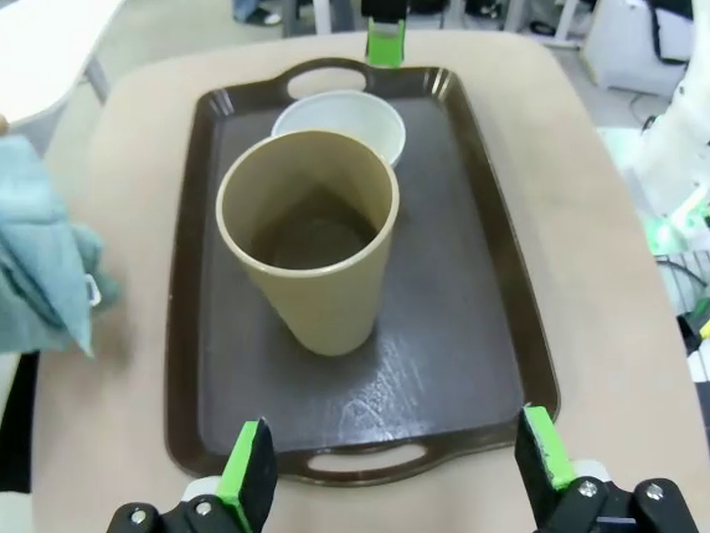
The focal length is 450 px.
Please identify which of the spot at (x=374, y=413) and the spot at (x=629, y=122) is nearest the camera.
Answer: the spot at (x=374, y=413)
From the camera's point of view, which is nearer: the spot at (x=175, y=66) or the spot at (x=343, y=19)?
Answer: the spot at (x=175, y=66)
Okay, the spot at (x=566, y=42) versus the spot at (x=507, y=136): which one's closer to the camera?
Answer: the spot at (x=507, y=136)
Estimate the true distance between the spot at (x=343, y=19) and the spot at (x=629, y=122).
Answer: 53.0 inches
Could you estimate how far the spot at (x=426, y=100) is from the camera?
Answer: 18.9 inches
Between the spot at (x=426, y=100) and the spot at (x=566, y=42), how far is it?
Answer: 77.7 inches
